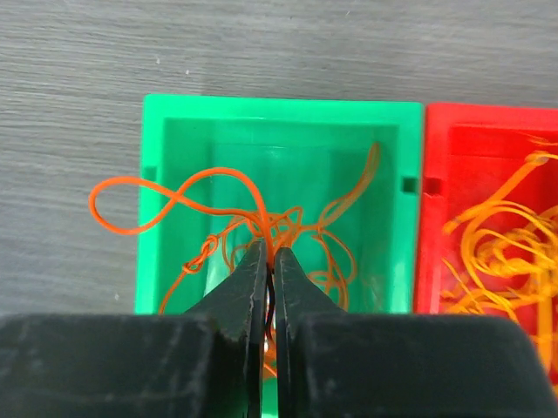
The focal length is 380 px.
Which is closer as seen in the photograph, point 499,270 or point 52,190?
point 499,270

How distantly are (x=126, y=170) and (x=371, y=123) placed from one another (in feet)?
0.540

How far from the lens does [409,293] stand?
0.159 meters

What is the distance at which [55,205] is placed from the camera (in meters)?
0.250

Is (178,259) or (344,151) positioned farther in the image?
(344,151)

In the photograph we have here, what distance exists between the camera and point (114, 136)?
24.7 centimetres

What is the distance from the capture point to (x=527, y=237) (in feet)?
0.706

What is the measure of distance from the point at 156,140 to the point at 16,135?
0.153 meters

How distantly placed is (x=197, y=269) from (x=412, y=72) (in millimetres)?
178

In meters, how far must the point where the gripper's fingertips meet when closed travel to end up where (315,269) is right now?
0.091

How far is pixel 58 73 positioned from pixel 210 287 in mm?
174

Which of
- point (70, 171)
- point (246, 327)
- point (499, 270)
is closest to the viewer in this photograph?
point (246, 327)

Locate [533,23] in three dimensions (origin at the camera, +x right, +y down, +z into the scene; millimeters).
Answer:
(156, -114, 230)

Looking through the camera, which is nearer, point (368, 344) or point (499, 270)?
point (368, 344)

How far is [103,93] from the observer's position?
247 mm

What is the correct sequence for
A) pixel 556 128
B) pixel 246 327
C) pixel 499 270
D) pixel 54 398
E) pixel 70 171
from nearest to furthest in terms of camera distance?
1. pixel 54 398
2. pixel 246 327
3. pixel 556 128
4. pixel 499 270
5. pixel 70 171

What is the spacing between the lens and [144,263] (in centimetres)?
16.5

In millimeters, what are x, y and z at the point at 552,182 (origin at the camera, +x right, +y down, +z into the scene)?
(156, -15, 213)

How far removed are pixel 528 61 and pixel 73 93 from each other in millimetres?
291

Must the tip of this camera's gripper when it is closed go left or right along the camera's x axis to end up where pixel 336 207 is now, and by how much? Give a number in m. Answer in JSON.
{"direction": "right", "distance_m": 0.039}

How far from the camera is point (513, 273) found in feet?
0.709

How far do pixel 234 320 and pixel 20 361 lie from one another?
1.84 inches

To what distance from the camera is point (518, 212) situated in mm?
208

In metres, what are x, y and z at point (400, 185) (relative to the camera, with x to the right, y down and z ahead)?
(0.051, -0.010, 0.159)

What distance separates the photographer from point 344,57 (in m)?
0.237

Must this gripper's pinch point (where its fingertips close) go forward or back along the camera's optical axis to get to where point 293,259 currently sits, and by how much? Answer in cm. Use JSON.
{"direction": "back", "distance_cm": 2.7}

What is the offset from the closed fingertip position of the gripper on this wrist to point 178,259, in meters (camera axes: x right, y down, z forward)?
(-0.047, 0.008, 0.037)
